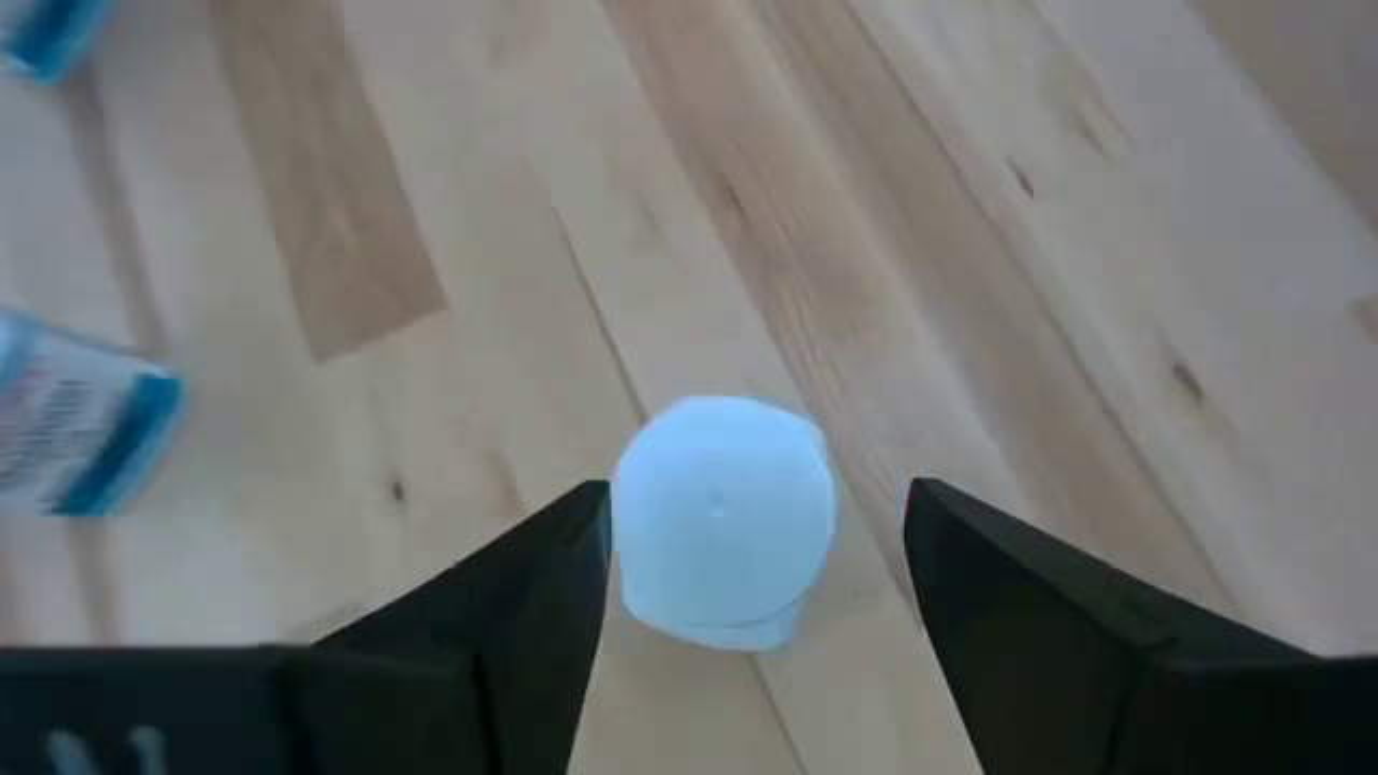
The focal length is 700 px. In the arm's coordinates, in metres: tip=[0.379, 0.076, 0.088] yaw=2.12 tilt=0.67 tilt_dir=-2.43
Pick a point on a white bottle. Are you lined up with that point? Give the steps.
White bottle: pixel (722, 517)
Spot straight below the gripper: (765, 518)
Offset right in the image ≈ -0.007 m
Offset up in the image ≈ 0.000 m
Image right, in the arm's axes = (cos(yaw), sin(yaw)) = (cos(2.12), sin(2.12)) = (-0.522, 0.853)
Image up, in the arm's axes = (-sin(yaw), cos(yaw)) = (-0.853, -0.522)
Move = offset right × image right + offset up × image up = -0.007 × (-0.522, 0.853) + 0.000 × (-0.853, -0.522) = (0.004, -0.006) m
New position = tip + move = (0.379, 0.076) + (0.004, -0.006) = (0.383, 0.070) m
Distance to move = √(0.004² + (-0.006)²) = 0.007 m
Lined up (within 0.02 m)? 0.007 < 0.02, so yes
